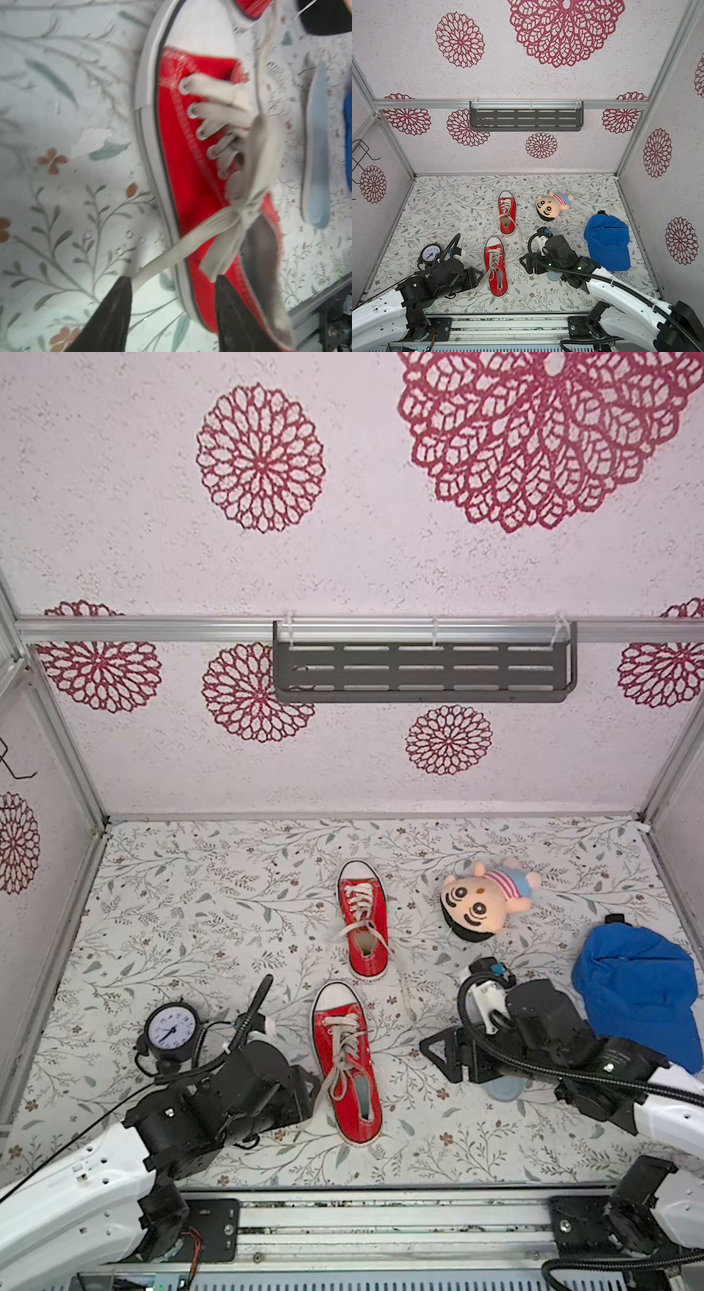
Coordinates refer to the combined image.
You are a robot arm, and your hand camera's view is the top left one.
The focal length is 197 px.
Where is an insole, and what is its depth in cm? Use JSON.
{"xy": [318, 146], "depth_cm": 30.4}
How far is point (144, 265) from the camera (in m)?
0.132
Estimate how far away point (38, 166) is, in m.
0.111
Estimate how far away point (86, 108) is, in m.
0.126
